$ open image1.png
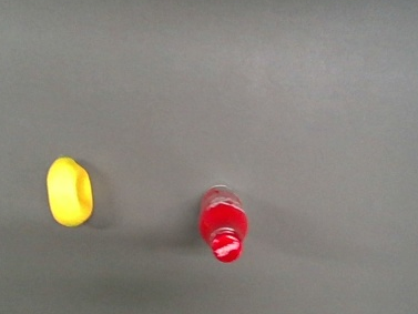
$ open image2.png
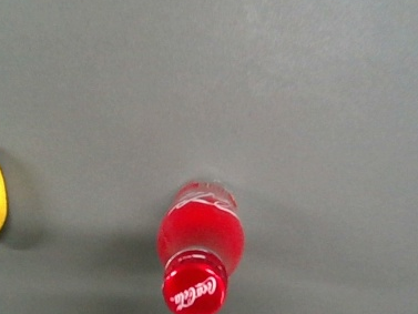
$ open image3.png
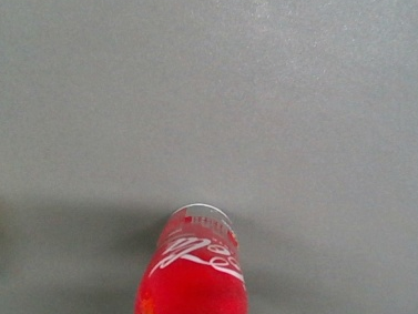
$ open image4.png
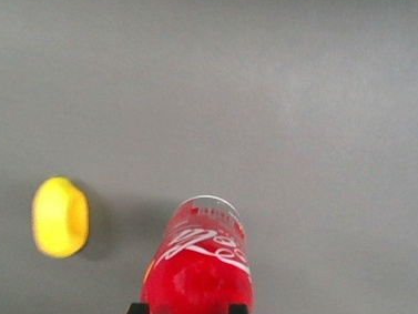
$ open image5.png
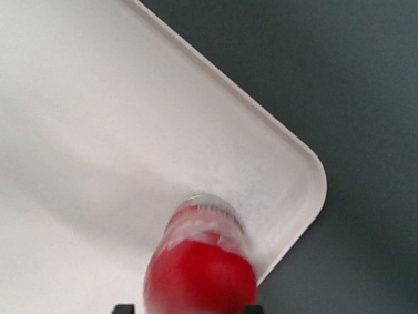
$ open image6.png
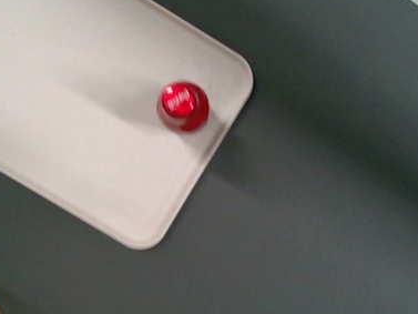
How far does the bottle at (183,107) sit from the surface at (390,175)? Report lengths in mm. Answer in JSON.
{"result_mm": 303}
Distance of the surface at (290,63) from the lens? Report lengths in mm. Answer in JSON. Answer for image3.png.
{"result_mm": 283}
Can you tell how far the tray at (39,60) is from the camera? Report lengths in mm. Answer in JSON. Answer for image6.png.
{"result_mm": 514}
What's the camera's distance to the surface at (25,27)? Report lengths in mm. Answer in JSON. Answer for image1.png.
{"result_mm": 530}
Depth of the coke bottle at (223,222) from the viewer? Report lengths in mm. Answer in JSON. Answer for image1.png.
{"result_mm": 411}
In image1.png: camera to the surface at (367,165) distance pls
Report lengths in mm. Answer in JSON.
{"result_mm": 555}
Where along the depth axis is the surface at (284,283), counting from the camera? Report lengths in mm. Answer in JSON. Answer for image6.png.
{"result_mm": 537}
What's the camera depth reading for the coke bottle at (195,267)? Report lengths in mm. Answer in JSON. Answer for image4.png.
{"result_mm": 162}
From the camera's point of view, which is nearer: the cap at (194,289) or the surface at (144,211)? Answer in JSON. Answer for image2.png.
{"result": "cap at (194,289)"}
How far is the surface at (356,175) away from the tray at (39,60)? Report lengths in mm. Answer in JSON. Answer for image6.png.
{"result_mm": 411}
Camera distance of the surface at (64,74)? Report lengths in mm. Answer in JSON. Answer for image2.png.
{"result_mm": 346}
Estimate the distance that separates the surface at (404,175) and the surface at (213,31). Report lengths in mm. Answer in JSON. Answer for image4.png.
{"result_mm": 255}
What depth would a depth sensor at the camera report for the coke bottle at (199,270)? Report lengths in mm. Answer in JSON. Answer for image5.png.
{"result_mm": 172}
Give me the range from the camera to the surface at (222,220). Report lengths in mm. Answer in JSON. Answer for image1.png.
{"result_mm": 413}
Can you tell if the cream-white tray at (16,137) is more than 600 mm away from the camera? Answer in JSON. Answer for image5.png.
{"result": false}
